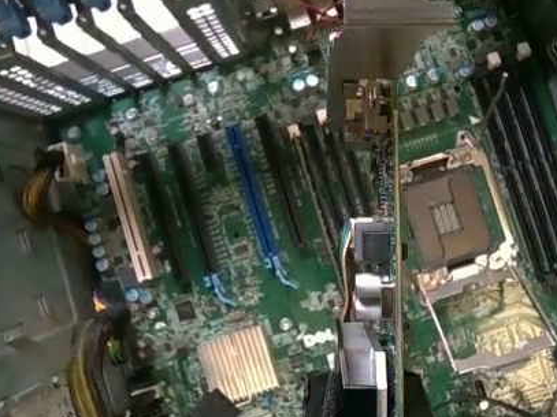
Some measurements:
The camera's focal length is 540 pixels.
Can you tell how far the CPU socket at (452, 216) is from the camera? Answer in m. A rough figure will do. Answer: 0.35 m
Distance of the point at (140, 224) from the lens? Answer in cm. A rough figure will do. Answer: 36 cm
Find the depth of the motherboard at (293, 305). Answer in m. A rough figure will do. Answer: 0.36 m
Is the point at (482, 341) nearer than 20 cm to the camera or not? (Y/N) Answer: N
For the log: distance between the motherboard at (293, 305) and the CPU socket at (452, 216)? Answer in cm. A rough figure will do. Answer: 12 cm
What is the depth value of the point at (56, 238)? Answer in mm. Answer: 350 mm
